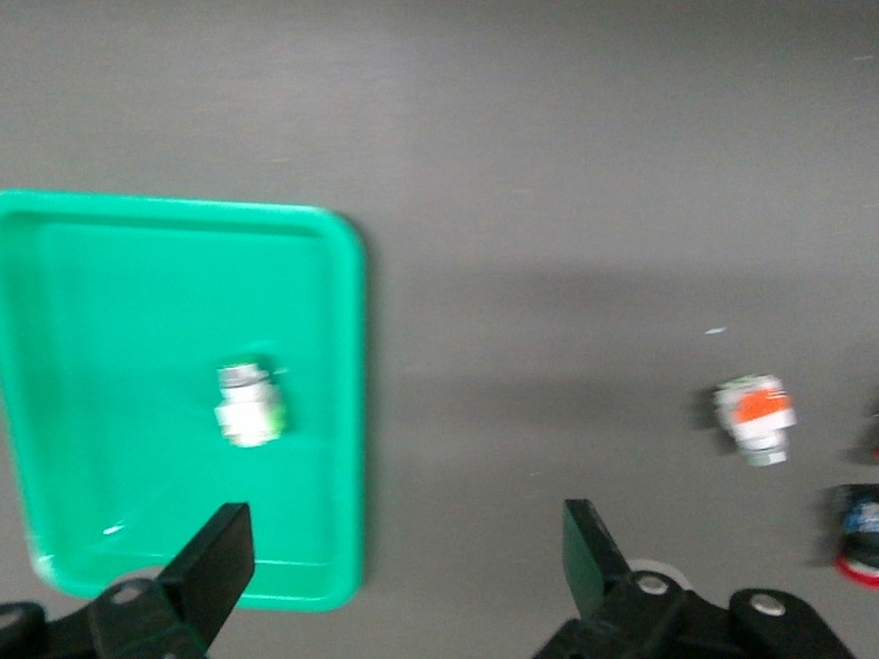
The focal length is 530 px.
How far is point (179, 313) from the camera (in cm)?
39.7
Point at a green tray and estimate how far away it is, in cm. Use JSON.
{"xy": [124, 276], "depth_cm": 38.9}
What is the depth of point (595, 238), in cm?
37.7
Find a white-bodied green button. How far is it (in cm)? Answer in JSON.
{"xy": [252, 405], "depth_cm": 38.2}
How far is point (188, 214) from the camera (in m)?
0.354
